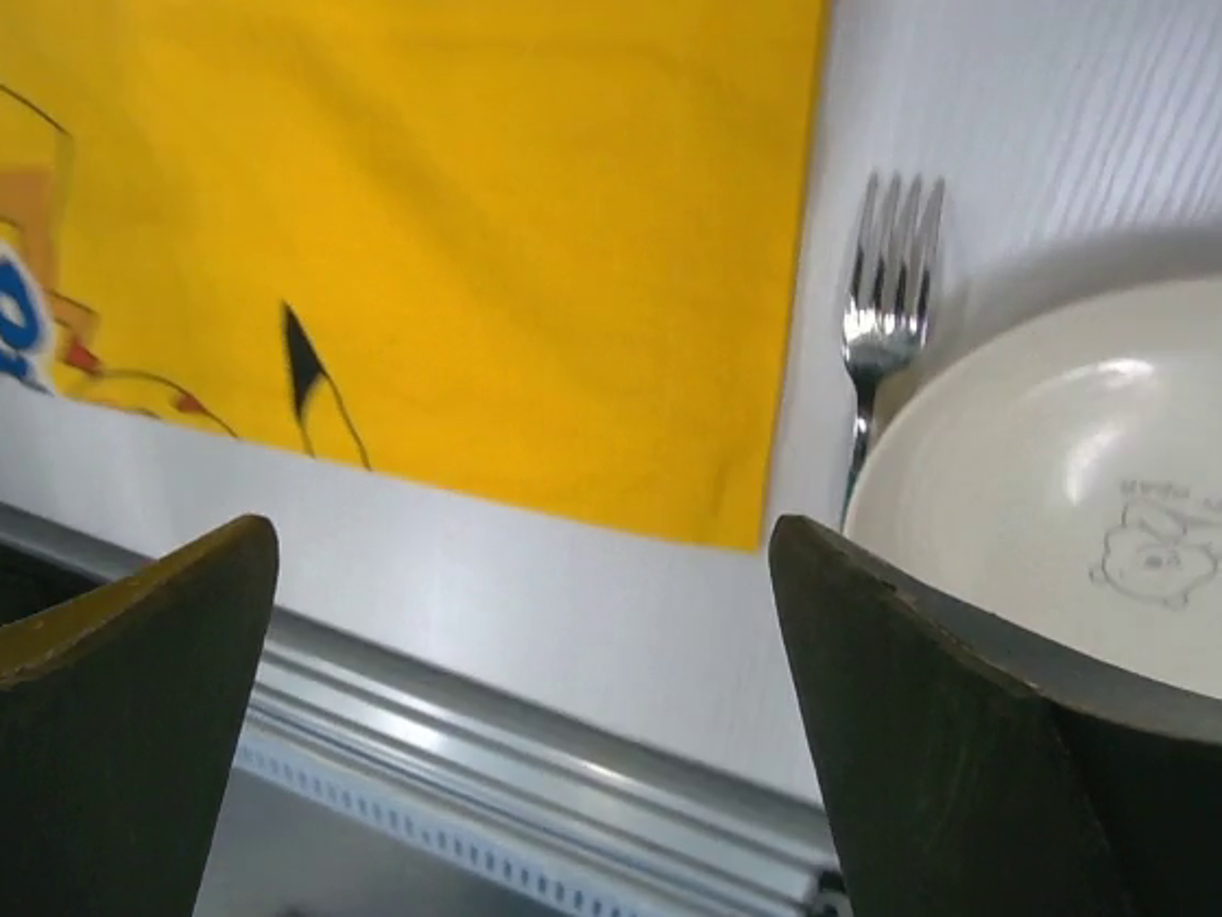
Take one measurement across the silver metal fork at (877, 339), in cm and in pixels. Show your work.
Real size ≈ 2.5 cm
Edge pixels: (842, 335), (922, 346)
Size in the image = √((922 - 842)² + (346 - 335)²) = 81 px
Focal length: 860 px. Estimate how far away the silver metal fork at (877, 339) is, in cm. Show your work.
Distance from the camera = focal length × real size / size in the image = 860 × 2.5 / 81 = 26.5 cm
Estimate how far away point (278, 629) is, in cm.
49.2
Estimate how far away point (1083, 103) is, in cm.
23.5
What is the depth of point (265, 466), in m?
0.431
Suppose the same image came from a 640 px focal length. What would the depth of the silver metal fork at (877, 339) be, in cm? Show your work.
Distance from the camera = focal length × real size / size in the image = 640 × 2.5 / 81 = 19.8 cm
